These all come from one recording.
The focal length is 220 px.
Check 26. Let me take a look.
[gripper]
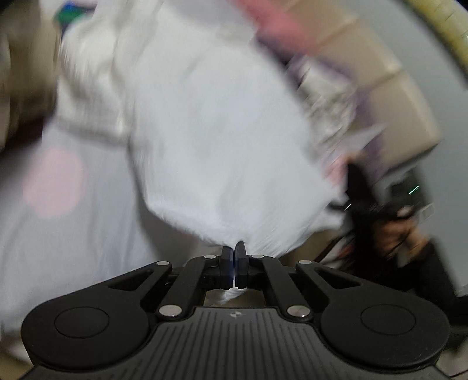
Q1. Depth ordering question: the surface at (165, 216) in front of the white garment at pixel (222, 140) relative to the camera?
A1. Yes

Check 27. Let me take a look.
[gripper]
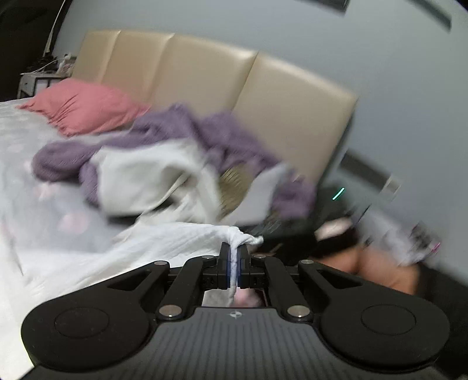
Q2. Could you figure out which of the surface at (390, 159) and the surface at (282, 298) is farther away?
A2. The surface at (390, 159)

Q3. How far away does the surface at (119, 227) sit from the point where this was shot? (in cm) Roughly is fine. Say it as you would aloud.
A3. Thirty-seven centimetres

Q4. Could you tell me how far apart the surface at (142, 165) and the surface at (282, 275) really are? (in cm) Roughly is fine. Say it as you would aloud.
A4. Thirty-four centimetres

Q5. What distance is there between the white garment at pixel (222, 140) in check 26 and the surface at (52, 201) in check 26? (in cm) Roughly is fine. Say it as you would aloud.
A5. Twenty-four centimetres

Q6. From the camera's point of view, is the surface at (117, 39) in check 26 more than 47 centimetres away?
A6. No

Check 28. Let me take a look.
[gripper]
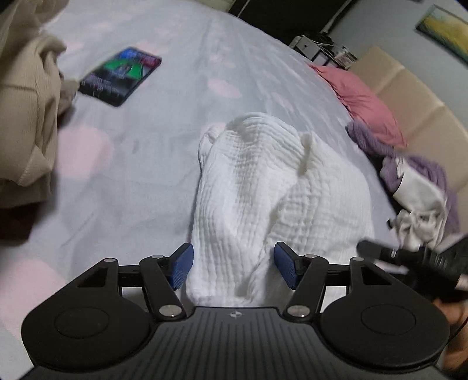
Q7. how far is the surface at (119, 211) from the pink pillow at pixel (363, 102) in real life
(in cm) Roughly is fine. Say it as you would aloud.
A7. One hundred eighteen centimetres

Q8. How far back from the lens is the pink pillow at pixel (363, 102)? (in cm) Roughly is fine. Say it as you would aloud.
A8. Ninety-two centimetres

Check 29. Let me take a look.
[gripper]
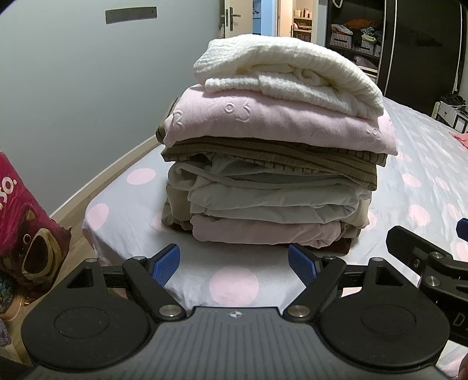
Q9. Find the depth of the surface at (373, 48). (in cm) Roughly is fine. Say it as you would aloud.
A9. One hundred sixty-nine centimetres

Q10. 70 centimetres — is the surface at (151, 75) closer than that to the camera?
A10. No

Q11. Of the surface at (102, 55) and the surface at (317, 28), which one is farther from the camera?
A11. The surface at (317, 28)

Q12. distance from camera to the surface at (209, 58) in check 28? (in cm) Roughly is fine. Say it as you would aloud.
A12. Forty-three centimetres

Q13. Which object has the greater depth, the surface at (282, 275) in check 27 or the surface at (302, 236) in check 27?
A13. The surface at (302, 236) in check 27

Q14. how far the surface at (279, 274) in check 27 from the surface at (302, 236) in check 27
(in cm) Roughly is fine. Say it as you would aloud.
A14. Ten centimetres

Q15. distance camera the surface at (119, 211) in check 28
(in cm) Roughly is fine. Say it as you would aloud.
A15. Seventeen centimetres

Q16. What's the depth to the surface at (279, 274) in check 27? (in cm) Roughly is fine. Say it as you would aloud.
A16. Nine centimetres

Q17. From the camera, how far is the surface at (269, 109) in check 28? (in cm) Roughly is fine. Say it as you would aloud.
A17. Forty-two centimetres

